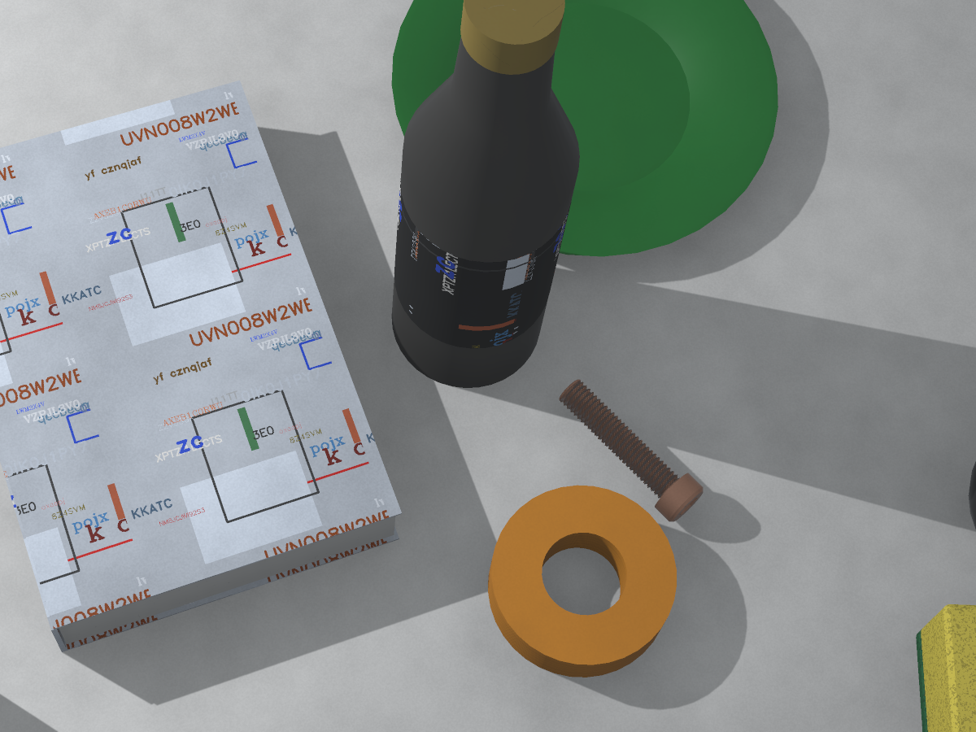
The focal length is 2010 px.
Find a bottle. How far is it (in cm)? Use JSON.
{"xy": [484, 199], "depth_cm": 65.6}
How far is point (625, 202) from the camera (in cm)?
82.0
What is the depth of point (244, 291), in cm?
76.8
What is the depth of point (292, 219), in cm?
81.6
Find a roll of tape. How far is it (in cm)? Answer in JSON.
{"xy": [600, 533], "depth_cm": 75.4}
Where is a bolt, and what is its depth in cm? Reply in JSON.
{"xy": [633, 452], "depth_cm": 77.3}
